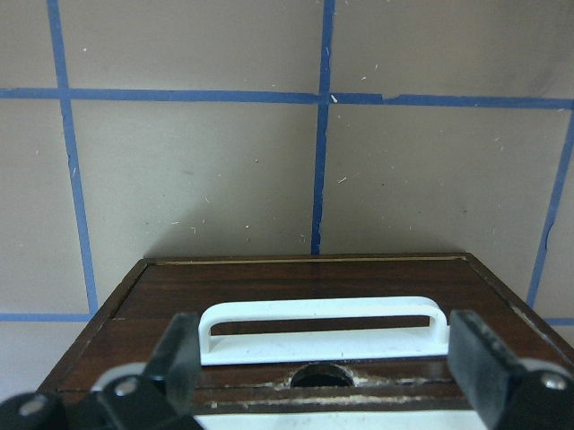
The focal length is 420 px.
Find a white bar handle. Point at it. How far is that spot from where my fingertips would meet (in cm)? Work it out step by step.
Where the fingertips would meet: pixel (324, 315), depth ~ 15.9 cm
White bar handle: pixel (405, 340), depth ~ 28.6 cm
Ahead = object depth - fingertip depth = 28.6 - 15.9 = 12.7 cm
Right of the fingertips ~ 6.5 cm
Down from the fingertips ~ 4.8 cm
Distance = sqrt(ahead**2 + right**2 + down**2) = sqrt(12.7**2 + 6.5**2 + 4.8**2) = 15.1 cm
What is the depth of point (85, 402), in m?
0.099
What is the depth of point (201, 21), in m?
0.369
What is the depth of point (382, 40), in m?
0.378
